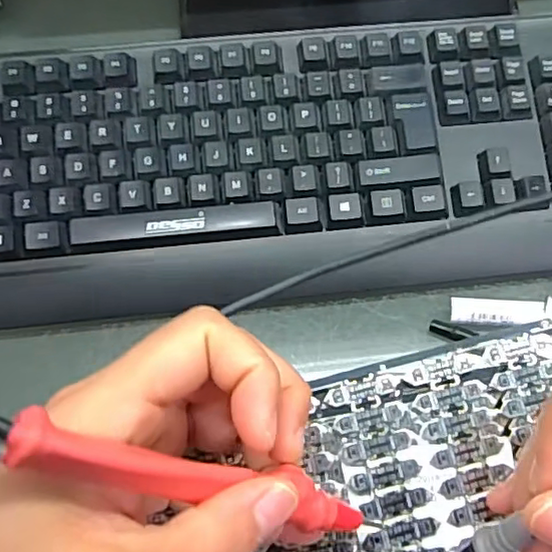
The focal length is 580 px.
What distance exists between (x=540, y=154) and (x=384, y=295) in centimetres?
12.4

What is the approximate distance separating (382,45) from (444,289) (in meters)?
0.150

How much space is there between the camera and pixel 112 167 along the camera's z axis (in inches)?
13.73

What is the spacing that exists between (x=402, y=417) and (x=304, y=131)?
0.189m

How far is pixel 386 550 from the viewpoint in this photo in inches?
7.95

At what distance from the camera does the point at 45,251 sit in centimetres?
34.1

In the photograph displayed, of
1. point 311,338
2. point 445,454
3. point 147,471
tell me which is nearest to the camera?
point 147,471

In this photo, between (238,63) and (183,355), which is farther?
(238,63)

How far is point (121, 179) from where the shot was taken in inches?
13.63

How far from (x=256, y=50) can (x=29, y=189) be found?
0.151 meters

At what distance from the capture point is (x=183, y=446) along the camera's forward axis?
194mm

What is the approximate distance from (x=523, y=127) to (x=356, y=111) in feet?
0.328

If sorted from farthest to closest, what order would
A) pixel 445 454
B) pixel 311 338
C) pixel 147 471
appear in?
1. pixel 311 338
2. pixel 445 454
3. pixel 147 471

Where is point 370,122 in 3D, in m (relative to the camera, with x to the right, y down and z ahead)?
(0.056, -0.088, 0.343)

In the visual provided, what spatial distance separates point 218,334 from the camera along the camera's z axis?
0.544 ft

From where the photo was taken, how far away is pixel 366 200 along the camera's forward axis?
1.089 feet

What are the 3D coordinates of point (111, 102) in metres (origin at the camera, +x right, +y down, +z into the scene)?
(-0.091, -0.097, 0.359)

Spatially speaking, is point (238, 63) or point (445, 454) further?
point (238, 63)

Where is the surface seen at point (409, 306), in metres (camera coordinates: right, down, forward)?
(0.079, 0.018, 0.338)

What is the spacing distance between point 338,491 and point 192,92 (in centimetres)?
24.5

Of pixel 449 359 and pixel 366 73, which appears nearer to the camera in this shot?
pixel 449 359

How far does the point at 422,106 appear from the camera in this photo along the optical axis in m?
0.344

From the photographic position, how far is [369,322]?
0.337 meters
